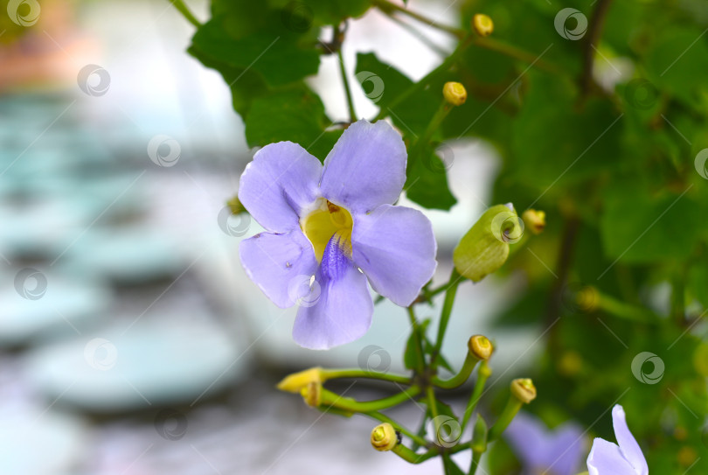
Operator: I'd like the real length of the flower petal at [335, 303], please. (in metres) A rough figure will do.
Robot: 0.04 metres
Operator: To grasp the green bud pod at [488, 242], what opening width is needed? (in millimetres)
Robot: 16 millimetres
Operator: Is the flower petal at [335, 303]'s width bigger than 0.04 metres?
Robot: no
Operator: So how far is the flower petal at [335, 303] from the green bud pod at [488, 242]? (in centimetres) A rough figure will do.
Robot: 6 centimetres
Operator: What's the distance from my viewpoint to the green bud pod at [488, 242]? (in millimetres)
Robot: 338 millimetres
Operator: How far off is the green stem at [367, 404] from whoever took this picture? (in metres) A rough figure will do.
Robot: 0.35 metres
